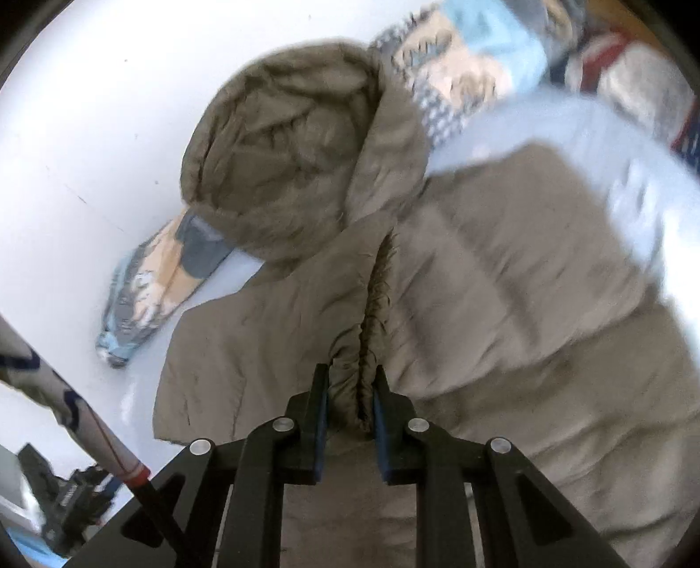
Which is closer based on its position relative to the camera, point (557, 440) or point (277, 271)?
point (557, 440)

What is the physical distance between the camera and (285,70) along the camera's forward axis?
7.62 inches

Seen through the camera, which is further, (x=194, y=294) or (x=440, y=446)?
(x=194, y=294)

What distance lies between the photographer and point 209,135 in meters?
0.211

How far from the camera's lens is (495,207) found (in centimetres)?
20.3

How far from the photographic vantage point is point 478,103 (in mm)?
318

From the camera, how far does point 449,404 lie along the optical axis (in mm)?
154

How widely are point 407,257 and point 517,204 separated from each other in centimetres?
10.8

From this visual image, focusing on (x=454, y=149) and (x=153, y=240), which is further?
(x=153, y=240)

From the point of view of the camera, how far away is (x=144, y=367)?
1.777 ft

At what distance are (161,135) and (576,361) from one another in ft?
3.586

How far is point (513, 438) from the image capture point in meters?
0.118

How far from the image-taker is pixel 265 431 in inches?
2.67

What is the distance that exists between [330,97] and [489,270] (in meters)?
0.227

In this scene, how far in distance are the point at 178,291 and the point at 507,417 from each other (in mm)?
642

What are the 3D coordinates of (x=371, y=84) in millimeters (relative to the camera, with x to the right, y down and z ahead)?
(21, -197, 215)

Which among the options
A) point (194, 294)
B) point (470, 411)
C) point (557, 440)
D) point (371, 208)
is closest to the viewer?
point (557, 440)

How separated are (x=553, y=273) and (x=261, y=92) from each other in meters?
0.288

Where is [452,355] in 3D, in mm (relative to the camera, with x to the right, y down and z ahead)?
(66, 45, 162)

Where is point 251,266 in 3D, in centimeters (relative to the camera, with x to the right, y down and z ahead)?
(-17.4, -3.2, 46.5)

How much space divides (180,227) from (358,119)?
43.8 cm

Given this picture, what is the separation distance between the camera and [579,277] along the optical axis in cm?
13.5

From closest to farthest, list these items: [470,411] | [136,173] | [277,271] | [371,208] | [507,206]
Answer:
[470,411] → [507,206] → [371,208] → [277,271] → [136,173]
